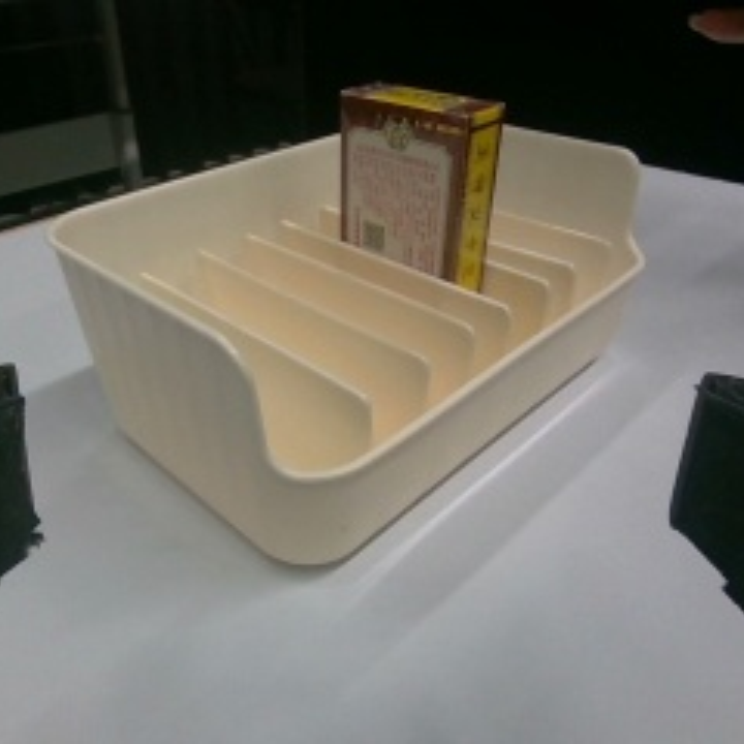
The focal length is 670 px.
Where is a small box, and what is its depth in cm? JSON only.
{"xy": [420, 184], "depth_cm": 27.0}
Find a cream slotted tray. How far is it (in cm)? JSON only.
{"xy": [283, 478], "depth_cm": 19.0}
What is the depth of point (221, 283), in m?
0.28
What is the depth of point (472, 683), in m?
0.19
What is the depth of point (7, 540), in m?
0.08
